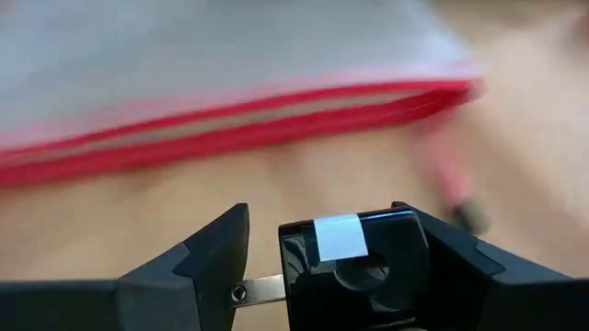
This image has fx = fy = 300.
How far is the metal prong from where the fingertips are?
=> About 1.5in
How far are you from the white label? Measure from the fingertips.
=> About 1.4in
